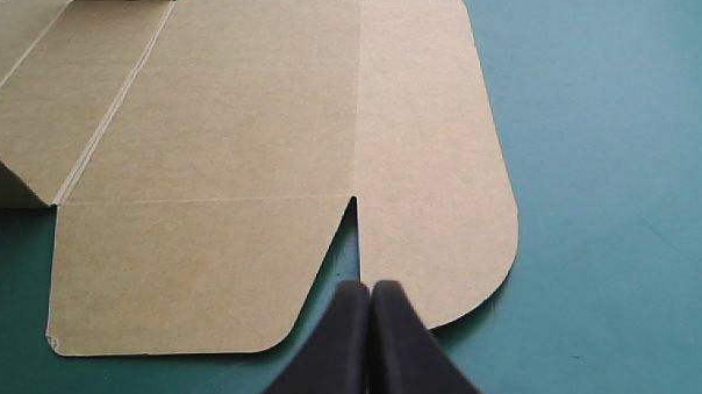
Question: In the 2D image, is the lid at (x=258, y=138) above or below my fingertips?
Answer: above

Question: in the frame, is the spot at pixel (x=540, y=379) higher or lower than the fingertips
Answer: lower

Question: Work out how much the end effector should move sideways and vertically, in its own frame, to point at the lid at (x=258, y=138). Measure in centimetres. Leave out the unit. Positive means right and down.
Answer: -7.4, 4.7

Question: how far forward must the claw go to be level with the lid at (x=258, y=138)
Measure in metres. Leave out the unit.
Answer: 0.277

